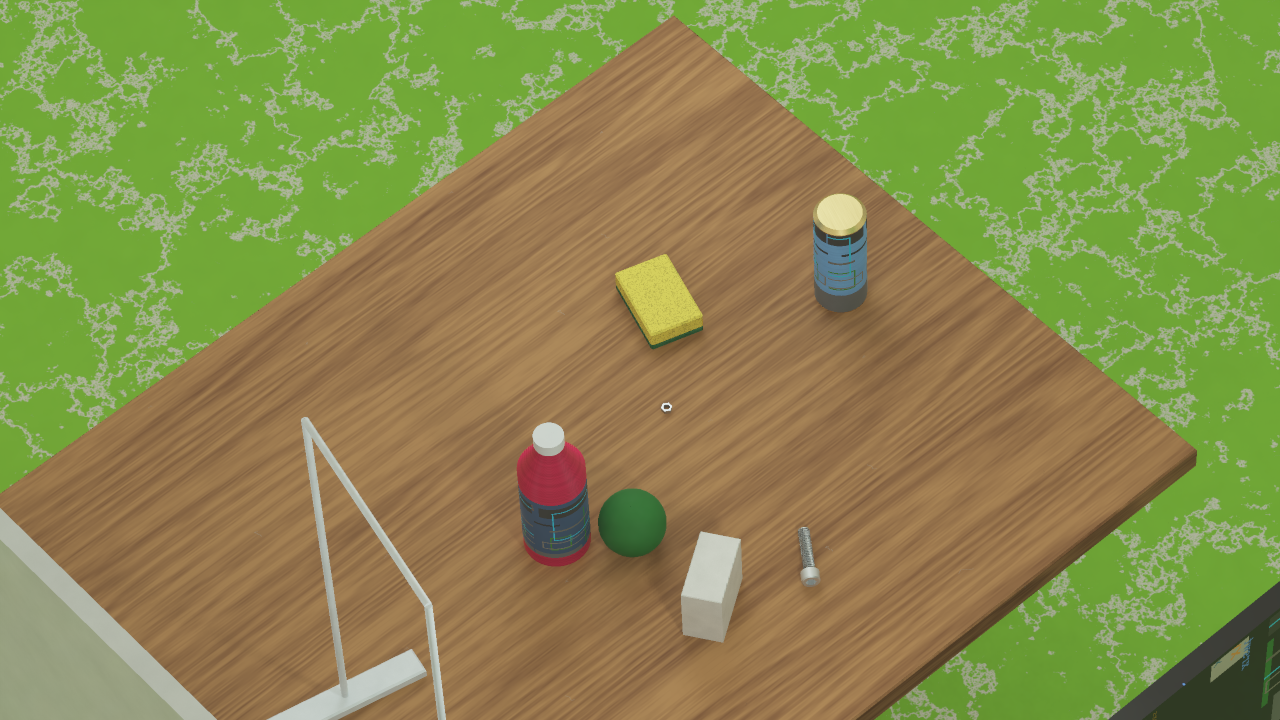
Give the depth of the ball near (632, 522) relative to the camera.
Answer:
528 centimetres
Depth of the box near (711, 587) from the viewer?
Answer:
522 centimetres
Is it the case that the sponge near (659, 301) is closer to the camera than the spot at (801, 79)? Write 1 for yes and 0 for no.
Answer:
1
